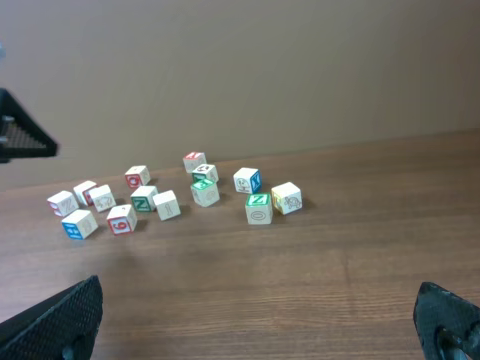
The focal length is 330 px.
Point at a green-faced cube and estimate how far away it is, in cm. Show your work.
Location: (258, 208)
Edges: (259, 194), (259, 224)
Apparent span = 224 − 194 = 30 px
Physical span ≈ 4.0 cm
Depth = focal length × physical span ÷ apparent span = 330 × 4.0 ÷ 30 = 44.0 cm
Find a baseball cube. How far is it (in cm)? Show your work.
Location: (123, 218)
Edges: (122, 205), (122, 233)
Apparent span = 233 − 205 = 28 px
Physical span ≈ 4.0 cm
Depth = focal length × physical span ÷ apparent span = 330 × 4.0 ÷ 28 = 47.1 cm
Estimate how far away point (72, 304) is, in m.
0.080
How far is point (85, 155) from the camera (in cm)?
64.2
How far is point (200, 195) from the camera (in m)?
0.491
